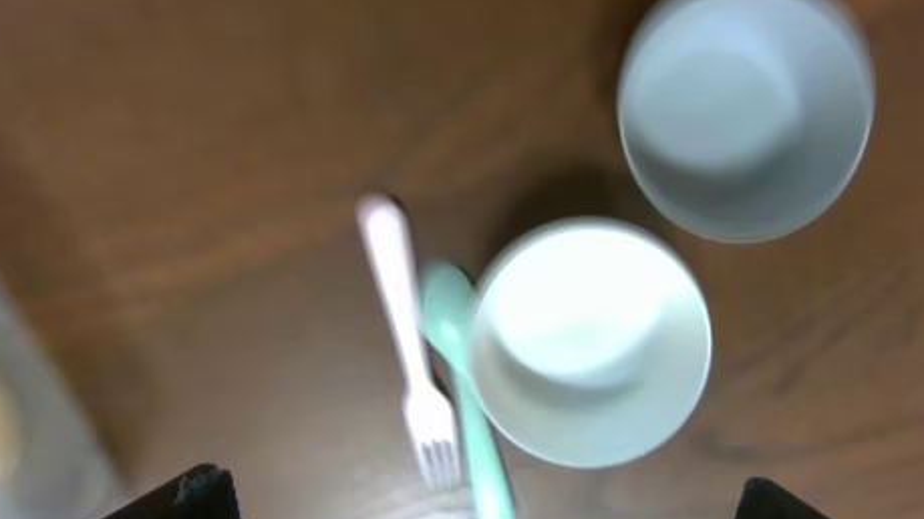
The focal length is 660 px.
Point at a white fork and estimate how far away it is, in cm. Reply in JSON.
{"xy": [383, 220], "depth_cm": 35.5}
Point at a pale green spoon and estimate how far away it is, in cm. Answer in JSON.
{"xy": [445, 286], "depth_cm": 36.1}
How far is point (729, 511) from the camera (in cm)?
37.8
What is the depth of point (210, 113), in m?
0.353
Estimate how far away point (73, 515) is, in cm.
37.9
